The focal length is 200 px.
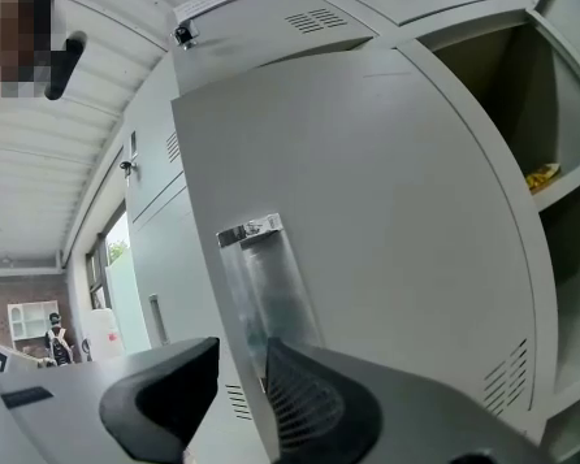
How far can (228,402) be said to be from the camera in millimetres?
229

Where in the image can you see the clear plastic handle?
[254, 265]

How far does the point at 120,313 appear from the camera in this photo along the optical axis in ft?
5.839

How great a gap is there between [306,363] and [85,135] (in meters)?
2.404

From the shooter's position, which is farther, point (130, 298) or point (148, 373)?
point (130, 298)

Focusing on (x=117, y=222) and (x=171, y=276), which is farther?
(x=117, y=222)

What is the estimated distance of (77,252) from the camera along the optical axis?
7.235 ft

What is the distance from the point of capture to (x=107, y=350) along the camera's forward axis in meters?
0.902

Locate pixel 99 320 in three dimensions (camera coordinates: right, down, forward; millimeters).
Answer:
(-1412, 678, 954)

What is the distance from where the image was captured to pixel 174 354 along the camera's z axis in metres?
0.071

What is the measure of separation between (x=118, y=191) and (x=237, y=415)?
2.470m

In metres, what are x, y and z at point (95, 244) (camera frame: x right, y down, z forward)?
(-3.218, 0.184, 2.272)

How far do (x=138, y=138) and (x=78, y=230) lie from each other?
3.204m

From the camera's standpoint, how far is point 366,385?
5.5 centimetres

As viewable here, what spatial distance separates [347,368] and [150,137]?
20.86 inches

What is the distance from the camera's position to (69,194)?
59.90 inches

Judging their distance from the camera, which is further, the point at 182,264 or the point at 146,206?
the point at 146,206

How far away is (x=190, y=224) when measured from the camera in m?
0.279
